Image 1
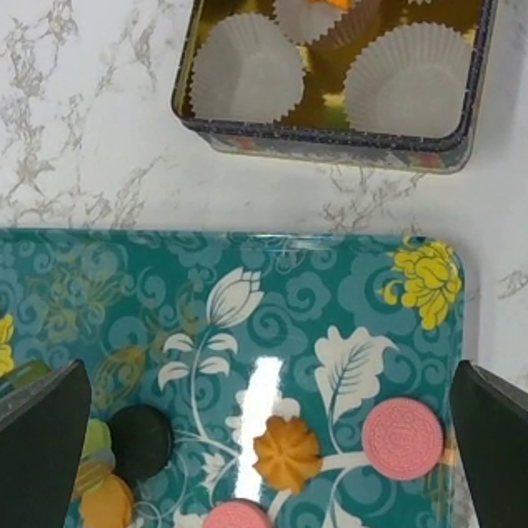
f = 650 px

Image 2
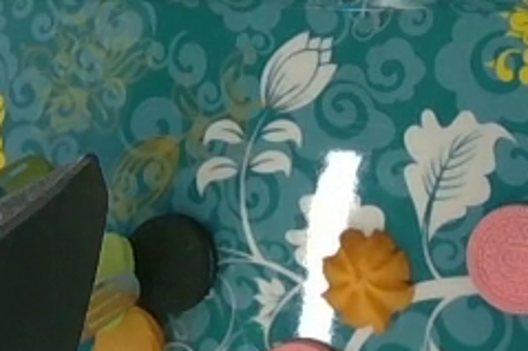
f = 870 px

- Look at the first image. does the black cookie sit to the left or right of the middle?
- Left
